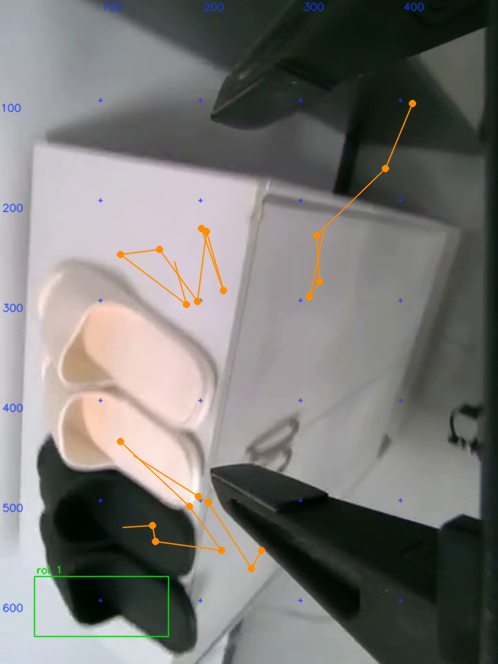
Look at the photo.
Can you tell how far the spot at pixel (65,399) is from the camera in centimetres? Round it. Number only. 45
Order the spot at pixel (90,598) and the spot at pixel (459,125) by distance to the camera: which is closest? spot at pixel (90,598)
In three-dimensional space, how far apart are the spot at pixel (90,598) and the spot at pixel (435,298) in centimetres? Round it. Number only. 73
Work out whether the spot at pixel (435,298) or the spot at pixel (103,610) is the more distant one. spot at pixel (435,298)
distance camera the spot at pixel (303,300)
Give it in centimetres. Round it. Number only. 43
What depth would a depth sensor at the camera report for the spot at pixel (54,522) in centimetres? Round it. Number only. 48
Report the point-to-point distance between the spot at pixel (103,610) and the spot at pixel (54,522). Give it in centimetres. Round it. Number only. 10
